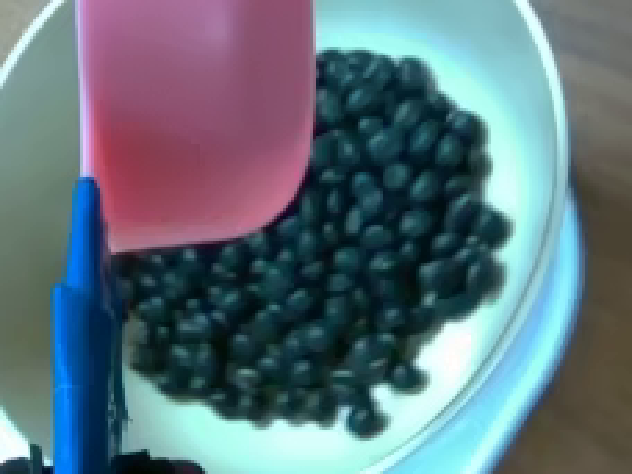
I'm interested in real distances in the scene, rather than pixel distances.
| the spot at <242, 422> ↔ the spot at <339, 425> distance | 3 cm |
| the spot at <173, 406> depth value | 27 cm |
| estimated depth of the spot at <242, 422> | 27 cm |
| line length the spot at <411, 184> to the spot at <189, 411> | 9 cm |
